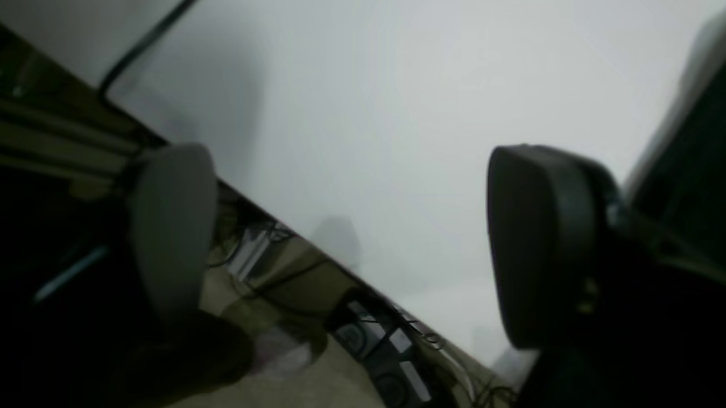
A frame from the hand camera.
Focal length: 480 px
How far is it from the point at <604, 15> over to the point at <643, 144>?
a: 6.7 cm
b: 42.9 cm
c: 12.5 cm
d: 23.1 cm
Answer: a
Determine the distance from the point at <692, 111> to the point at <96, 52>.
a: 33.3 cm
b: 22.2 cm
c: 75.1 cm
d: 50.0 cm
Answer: a
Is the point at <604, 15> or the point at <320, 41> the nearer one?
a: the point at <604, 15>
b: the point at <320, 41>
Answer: a
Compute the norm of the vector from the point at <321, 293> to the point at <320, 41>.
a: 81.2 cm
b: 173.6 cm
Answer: a
